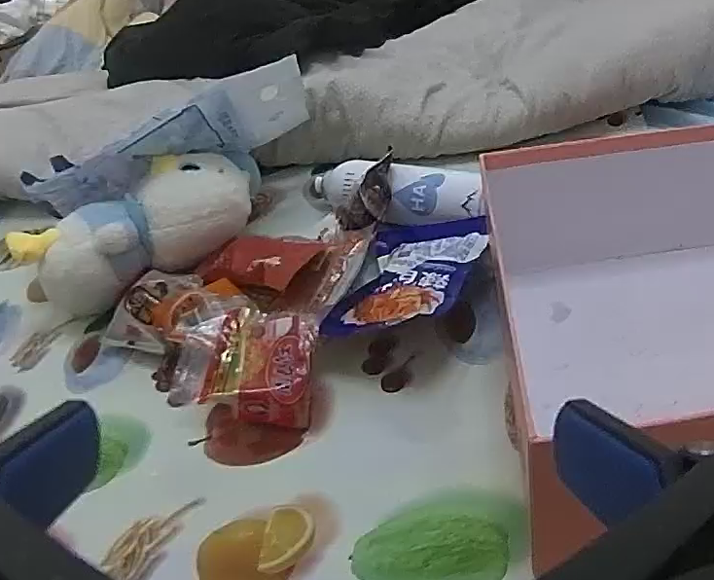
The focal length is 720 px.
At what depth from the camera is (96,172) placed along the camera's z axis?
66.8 cm

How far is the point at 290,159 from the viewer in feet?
2.75

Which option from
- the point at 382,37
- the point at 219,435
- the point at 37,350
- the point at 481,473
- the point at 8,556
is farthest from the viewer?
the point at 382,37

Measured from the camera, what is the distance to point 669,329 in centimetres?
51.7

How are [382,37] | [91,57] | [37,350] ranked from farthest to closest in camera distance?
[91,57], [382,37], [37,350]

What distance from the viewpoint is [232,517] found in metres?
0.46

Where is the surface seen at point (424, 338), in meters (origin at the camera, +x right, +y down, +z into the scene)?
(0.053, 0.038, 0.570)

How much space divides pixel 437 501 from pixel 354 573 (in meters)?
0.07

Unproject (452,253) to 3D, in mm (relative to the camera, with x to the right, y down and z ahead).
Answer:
(79, -30, 593)

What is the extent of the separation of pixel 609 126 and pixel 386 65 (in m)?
0.27

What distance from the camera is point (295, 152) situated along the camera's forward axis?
82.9 cm

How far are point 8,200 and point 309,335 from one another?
0.63 metres

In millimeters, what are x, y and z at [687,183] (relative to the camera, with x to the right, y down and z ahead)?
(274, -84, 549)

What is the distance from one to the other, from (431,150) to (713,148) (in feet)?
1.08

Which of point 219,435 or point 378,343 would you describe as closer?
point 219,435

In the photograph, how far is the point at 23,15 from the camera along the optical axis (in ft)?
5.81

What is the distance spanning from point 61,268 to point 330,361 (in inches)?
10.35

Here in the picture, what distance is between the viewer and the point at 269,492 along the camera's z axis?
467 mm

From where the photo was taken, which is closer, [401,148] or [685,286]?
[685,286]

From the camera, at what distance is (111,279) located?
0.64 metres

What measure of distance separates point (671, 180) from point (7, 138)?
2.739 feet

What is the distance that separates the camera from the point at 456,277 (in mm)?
556

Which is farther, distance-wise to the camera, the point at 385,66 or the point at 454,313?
the point at 385,66
